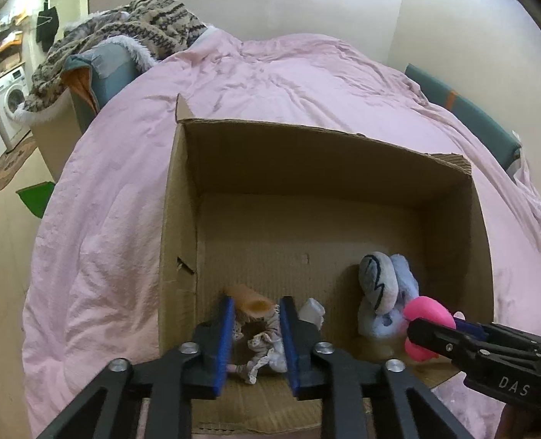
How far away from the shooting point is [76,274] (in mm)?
196

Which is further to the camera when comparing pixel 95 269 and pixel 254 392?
pixel 95 269

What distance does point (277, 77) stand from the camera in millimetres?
808

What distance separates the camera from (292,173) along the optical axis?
199 millimetres

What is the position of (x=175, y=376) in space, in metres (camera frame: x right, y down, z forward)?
(-0.029, 0.047, 0.056)

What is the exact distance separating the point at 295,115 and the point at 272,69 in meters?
0.545

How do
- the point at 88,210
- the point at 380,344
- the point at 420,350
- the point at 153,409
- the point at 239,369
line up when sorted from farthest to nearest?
the point at 88,210
the point at 380,344
the point at 239,369
the point at 420,350
the point at 153,409

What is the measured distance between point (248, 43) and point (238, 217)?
137.6cm

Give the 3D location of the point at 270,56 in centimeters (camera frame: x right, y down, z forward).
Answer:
(1.3, -87.1, 104.5)

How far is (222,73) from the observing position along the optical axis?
26.23 inches

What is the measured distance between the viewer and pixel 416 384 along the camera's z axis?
0.167 ft

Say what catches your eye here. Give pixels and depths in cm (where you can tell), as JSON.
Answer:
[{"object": "patterned brown knit blanket", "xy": [136, 22]}, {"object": "pink rumpled duvet", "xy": [278, 76], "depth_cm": 81.8}, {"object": "cardboard box", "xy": [178, 218], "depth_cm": 13.5}]

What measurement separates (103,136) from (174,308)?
1.060 feet

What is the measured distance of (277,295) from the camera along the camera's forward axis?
0.206 metres

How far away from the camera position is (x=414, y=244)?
0.255 m

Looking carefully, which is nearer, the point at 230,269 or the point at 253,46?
the point at 230,269

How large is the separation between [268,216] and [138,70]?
0.544 metres

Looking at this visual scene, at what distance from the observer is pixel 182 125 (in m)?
0.134
